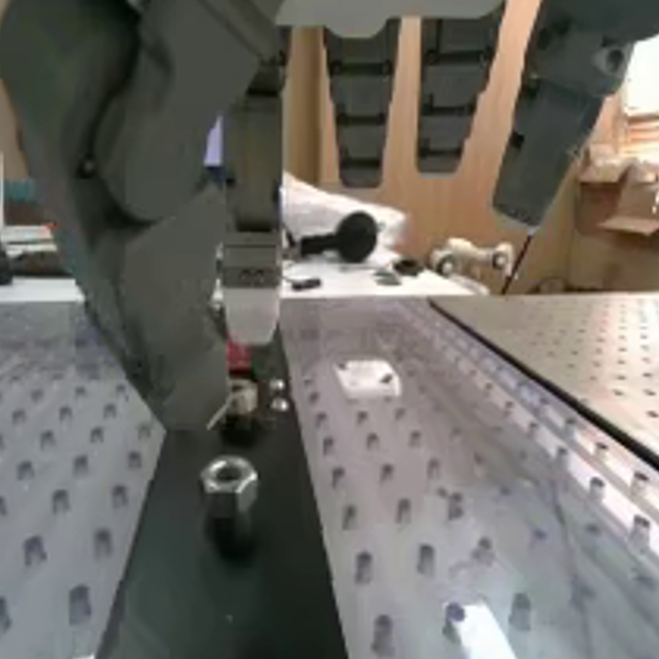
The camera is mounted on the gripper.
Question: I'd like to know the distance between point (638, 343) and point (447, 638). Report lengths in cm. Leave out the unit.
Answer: 35.9

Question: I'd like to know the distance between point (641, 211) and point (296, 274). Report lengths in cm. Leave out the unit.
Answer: 275.9

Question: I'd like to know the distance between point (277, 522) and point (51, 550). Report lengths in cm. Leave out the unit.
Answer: 8.5

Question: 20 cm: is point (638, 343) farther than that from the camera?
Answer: Yes

